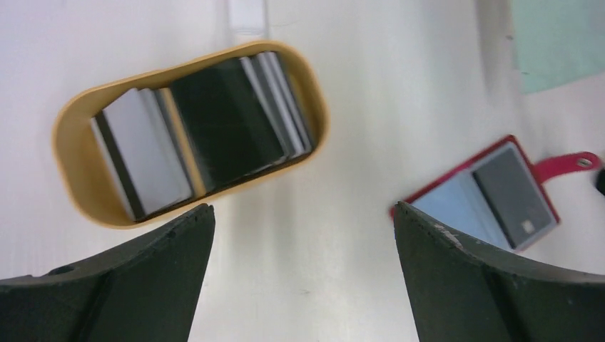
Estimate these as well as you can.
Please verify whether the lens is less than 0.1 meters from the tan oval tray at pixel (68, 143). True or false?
false
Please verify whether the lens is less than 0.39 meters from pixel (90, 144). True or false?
true
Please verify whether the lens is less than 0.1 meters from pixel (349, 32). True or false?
false
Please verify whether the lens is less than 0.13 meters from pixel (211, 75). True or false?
false
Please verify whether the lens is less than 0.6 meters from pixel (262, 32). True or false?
true
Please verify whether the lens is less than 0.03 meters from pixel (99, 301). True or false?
false
